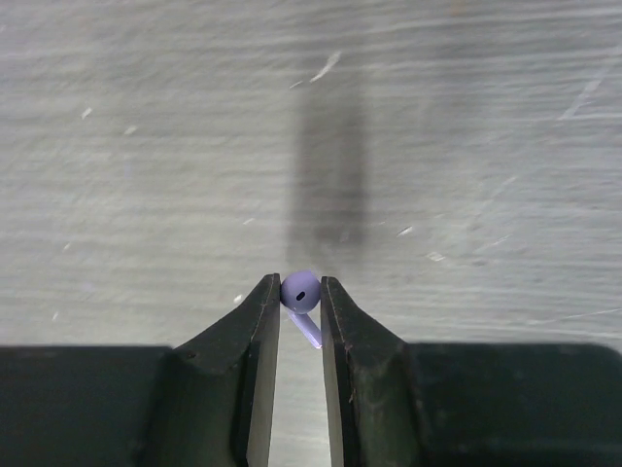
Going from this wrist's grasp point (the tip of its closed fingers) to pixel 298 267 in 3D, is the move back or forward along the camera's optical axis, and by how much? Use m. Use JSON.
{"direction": "forward", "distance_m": 0.027}

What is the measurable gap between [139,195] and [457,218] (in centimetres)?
14.1

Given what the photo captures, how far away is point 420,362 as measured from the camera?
33mm

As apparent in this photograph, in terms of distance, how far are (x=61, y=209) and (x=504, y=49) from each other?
20.5 cm

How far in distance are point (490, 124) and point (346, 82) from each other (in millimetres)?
55

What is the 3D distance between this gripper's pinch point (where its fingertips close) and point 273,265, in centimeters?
3.2

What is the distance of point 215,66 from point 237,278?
3.70 inches

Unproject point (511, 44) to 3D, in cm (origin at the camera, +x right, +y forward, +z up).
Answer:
(7.1, 13.0, 6.6)

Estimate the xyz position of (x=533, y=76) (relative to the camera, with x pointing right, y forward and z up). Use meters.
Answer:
(0.079, 0.132, 0.056)

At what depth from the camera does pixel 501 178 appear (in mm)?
146

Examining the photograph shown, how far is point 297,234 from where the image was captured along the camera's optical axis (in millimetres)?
170

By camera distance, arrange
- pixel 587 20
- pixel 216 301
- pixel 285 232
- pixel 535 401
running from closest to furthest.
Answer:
pixel 535 401
pixel 587 20
pixel 285 232
pixel 216 301

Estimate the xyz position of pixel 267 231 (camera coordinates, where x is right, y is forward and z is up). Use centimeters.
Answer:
(-1.7, 17.2, 0.3)

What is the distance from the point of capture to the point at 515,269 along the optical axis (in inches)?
6.24

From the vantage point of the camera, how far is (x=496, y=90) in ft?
0.445

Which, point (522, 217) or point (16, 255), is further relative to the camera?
point (16, 255)

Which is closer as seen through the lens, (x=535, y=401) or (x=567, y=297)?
(x=535, y=401)

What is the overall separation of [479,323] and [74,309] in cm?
21.2

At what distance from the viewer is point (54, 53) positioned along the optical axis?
159 millimetres

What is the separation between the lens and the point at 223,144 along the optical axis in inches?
6.34

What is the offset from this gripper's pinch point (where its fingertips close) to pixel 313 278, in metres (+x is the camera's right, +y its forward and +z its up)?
(0.005, -0.003, 0.002)

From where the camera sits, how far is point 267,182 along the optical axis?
16.4 cm

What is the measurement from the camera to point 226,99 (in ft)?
0.505

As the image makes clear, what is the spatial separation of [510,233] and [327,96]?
0.301 ft

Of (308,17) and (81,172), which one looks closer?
(308,17)

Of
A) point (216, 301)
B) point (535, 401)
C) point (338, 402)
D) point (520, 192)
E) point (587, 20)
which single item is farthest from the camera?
point (216, 301)

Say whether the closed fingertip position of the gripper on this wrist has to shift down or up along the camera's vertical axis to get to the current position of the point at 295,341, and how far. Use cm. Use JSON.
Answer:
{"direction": "down", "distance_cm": 3.5}
